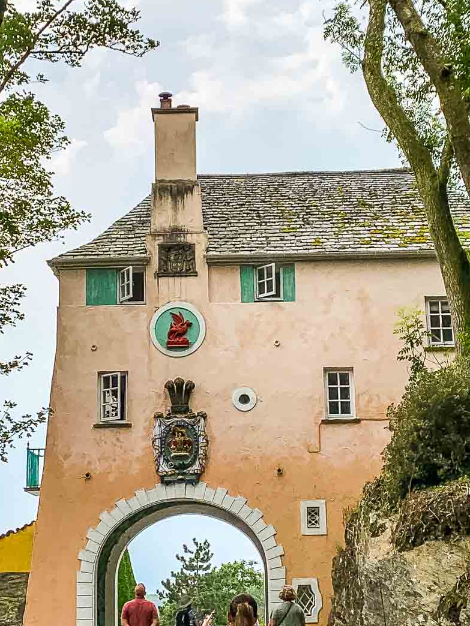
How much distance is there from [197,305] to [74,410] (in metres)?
3.78

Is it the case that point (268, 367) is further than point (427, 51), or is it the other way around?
point (268, 367)

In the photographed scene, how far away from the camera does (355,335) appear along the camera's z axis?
22.7 m

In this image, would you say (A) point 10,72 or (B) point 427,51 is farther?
(A) point 10,72

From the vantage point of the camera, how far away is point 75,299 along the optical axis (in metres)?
22.9

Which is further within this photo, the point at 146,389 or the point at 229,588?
the point at 229,588

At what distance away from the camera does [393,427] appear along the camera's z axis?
1512 centimetres

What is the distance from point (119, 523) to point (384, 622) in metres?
9.58

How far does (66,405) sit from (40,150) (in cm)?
626

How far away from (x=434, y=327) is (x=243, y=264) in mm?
4768

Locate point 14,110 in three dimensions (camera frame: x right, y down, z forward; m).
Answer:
(-4.16, -3.84, 18.17)

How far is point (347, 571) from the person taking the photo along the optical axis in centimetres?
1897

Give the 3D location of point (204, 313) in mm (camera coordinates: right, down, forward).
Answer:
(-724, 8, 22727)

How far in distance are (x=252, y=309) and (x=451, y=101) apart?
31.8 feet

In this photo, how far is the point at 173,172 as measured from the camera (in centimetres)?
2395

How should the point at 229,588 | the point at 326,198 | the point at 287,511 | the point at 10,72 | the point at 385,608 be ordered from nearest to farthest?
the point at 385,608 < the point at 10,72 < the point at 287,511 < the point at 326,198 < the point at 229,588

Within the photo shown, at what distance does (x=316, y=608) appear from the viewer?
20787 millimetres

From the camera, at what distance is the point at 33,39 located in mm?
17700

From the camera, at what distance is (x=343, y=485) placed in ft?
71.2

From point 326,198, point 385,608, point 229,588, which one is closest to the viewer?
point 385,608

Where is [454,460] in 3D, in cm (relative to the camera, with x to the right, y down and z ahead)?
(311, 208, 1364)

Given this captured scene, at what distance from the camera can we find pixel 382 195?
26.0 meters

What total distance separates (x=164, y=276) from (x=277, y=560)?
7078 millimetres
